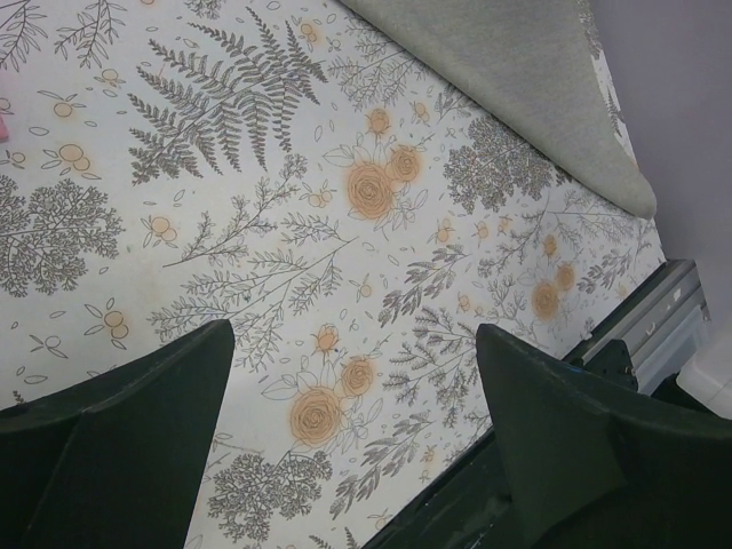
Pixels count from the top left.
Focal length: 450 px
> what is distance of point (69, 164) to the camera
9.8 inches
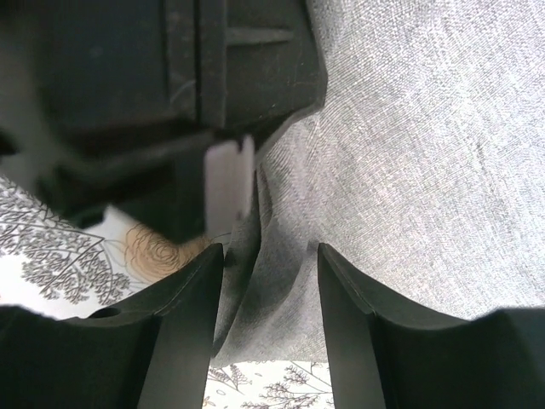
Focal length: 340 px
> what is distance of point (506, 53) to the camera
5.1 inches
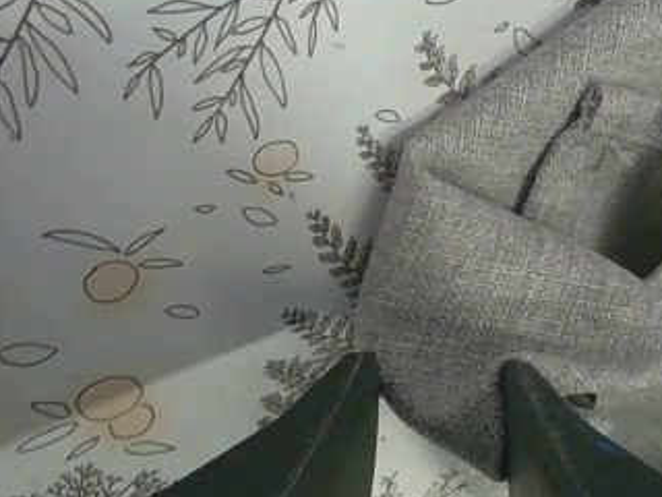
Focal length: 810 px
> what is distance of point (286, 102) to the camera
5.4 inches
